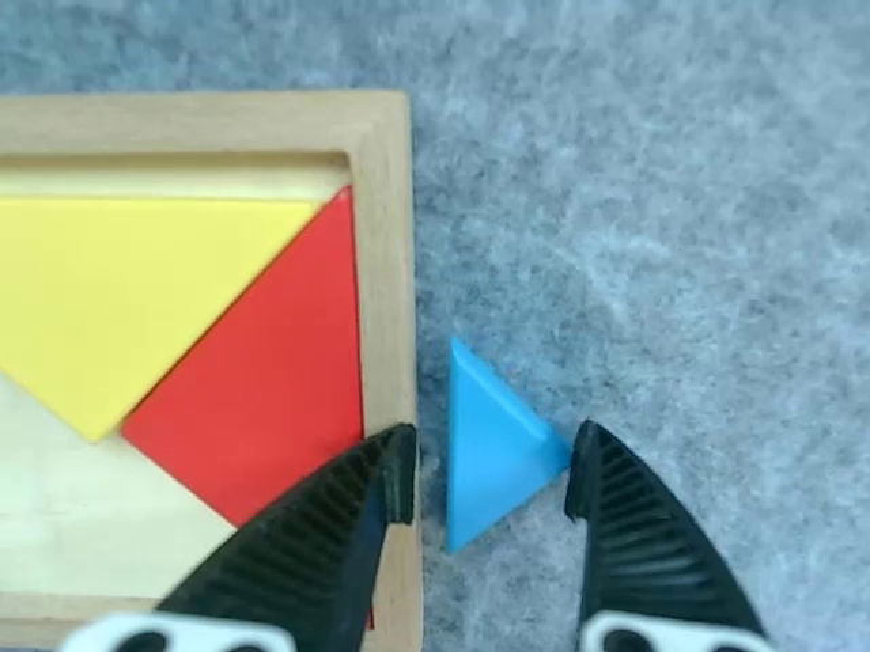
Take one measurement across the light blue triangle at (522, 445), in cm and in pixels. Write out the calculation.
True size ~ 2.3 cm
Endpoints: (449, 444), (569, 447)
Apparent size = sqrt((569 - 449)**2 + (447 - 444)**2) = 120 px
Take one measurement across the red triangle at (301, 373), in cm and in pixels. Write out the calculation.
True size ~ 3.3 cm
Endpoints: (231, 308), (362, 430)
Apparent size = sqrt((362 - 231)**2 + (430 - 308)**2) = 179 px
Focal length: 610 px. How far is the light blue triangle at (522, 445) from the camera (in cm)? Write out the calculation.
Distance = focal length * true size / apparent size = 610 * 2.3 / 120 = 11.7 cm
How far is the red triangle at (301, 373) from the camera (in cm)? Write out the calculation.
Distance = focal length * true size / apparent size = 610 * 3.3 / 179 = 11.2 cm
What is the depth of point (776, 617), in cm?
13.8
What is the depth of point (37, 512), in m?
0.138
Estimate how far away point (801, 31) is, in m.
0.100
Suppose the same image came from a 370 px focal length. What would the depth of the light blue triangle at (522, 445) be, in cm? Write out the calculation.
Distance = focal length * true size / apparent size = 370 * 2.3 / 120 = 7.1 cm
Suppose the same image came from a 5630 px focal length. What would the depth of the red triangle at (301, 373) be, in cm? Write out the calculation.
Distance = focal length * true size / apparent size = 5630 * 3.3 / 179 = 103.8 cm
